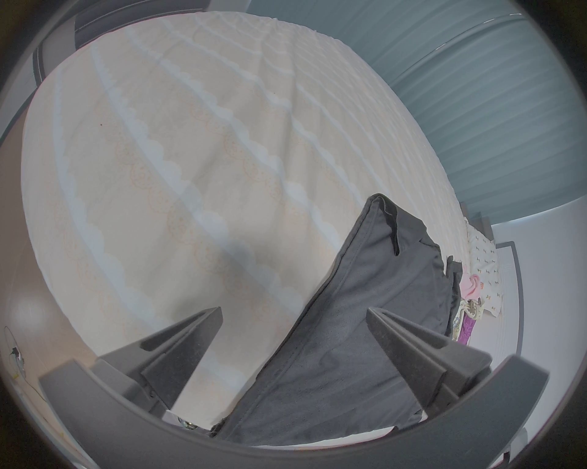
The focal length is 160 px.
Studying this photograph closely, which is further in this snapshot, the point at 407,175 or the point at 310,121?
the point at 407,175

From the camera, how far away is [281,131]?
0.153m

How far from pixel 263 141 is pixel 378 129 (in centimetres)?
31.0

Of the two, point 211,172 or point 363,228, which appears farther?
point 363,228

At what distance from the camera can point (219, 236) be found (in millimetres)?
110

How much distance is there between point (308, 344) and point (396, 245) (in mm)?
186

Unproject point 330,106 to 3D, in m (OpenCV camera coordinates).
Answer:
(0.063, -0.213, 0.216)

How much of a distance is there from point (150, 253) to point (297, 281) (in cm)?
11.3

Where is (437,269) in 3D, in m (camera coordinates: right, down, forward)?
(0.336, 0.082, 0.285)

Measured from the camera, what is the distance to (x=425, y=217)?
0.321m

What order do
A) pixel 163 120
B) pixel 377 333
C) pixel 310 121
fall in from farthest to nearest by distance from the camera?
pixel 310 121 → pixel 163 120 → pixel 377 333

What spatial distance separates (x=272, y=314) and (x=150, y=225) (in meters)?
0.112

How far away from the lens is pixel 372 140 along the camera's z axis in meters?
0.258

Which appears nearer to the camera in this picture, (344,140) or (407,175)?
(344,140)

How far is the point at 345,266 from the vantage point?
155mm

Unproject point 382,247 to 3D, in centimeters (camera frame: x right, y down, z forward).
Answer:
(12.0, 1.7, 19.5)

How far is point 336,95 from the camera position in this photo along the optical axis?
0.240 meters

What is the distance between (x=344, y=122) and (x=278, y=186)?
0.629 feet

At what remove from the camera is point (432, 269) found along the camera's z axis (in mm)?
274

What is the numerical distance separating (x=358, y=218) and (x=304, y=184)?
82 millimetres

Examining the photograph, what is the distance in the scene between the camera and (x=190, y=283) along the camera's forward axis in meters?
0.094

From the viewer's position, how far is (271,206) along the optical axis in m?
0.133

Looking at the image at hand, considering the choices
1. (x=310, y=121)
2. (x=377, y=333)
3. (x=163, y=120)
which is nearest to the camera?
(x=377, y=333)
